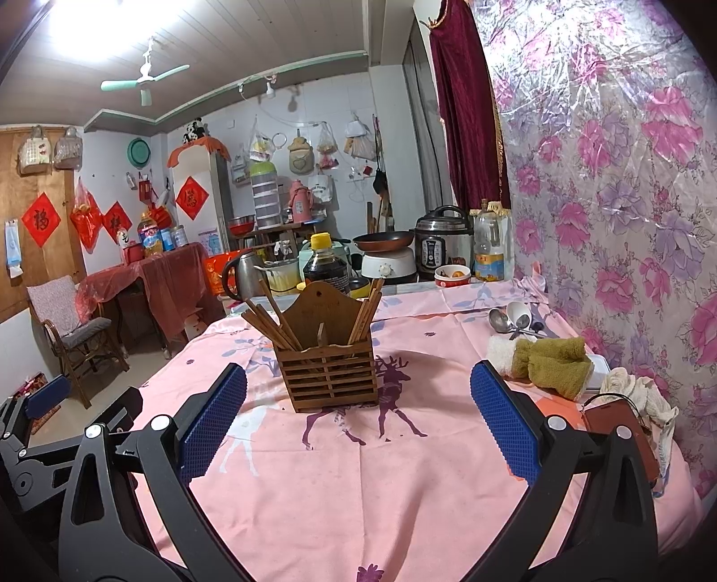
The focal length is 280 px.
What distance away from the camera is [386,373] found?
0.487 metres

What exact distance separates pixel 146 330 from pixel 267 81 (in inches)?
101.85

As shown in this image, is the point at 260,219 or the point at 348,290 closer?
the point at 348,290

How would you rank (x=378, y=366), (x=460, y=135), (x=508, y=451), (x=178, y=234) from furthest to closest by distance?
(x=178, y=234) > (x=460, y=135) > (x=378, y=366) > (x=508, y=451)

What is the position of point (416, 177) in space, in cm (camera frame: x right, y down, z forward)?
(50.9, -96.2, 227.5)

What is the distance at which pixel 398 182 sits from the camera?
231.0 centimetres

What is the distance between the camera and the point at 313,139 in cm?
237.7

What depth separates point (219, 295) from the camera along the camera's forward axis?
6.883 ft

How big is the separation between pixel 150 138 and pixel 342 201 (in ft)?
8.327

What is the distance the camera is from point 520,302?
0.600 m

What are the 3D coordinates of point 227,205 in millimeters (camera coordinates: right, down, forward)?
(-1334, -827, 2497)

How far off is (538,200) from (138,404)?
80.3 cm

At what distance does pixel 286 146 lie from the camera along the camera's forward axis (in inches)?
94.72

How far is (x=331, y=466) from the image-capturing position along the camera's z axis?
0.300 m

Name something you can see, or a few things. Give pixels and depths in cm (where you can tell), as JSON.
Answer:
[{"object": "green-and-white towel", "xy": [547, 361], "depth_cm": 33.3}, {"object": "white cloth", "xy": [637, 394]}, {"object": "white ceramic spoon", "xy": [517, 307], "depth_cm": 59.4}, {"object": "brown phone case", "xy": [608, 419]}, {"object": "wooden slatted utensil holder", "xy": [330, 367], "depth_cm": 40.1}, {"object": "soy sauce bottle", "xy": [325, 267], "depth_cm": 44.0}]

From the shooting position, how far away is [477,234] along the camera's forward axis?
0.864 metres

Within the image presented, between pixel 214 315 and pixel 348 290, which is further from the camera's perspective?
pixel 214 315

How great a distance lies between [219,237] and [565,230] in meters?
2.616
